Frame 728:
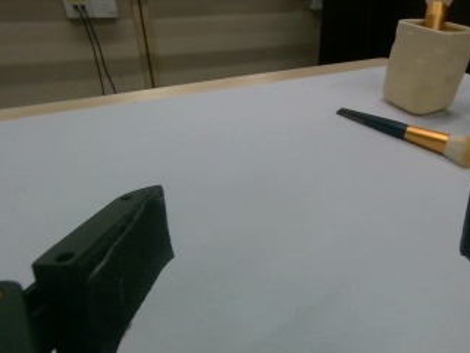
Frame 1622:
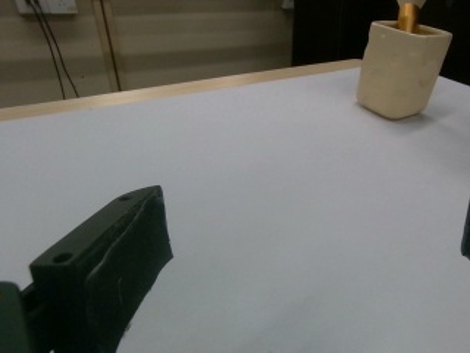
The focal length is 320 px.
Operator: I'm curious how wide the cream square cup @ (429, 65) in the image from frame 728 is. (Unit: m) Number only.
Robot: 0.096
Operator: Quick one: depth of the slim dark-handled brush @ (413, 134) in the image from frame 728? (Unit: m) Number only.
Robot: 0.359
